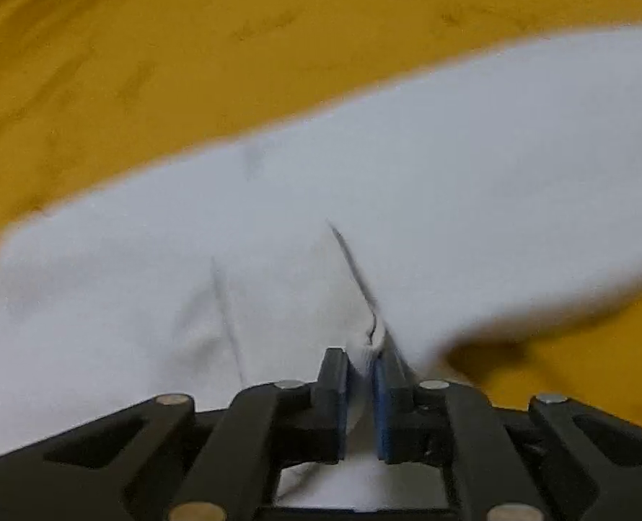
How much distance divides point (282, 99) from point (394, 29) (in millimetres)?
93

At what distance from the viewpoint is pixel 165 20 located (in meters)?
0.635

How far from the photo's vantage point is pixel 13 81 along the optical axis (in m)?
0.833

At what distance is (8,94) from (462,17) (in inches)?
31.08

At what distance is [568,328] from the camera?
0.447ft

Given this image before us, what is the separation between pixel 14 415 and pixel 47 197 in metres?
0.245

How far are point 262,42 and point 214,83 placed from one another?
0.196ft

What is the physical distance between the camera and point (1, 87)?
853mm

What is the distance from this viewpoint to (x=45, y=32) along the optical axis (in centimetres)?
97.6

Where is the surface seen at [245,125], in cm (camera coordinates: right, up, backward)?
(-4.8, 8.4, -32.8)

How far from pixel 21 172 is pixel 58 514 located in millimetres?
503

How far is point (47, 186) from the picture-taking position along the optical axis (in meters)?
0.409

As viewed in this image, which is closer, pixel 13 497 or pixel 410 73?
pixel 13 497

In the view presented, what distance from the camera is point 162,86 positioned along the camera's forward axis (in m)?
0.450

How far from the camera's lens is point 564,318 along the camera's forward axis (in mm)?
136

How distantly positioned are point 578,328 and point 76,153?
1.400ft

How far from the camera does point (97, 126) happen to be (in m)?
0.455

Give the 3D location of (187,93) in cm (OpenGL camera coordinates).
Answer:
(-10.8, 13.3, -41.1)

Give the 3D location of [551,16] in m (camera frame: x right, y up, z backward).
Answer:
(0.137, 0.147, -0.280)
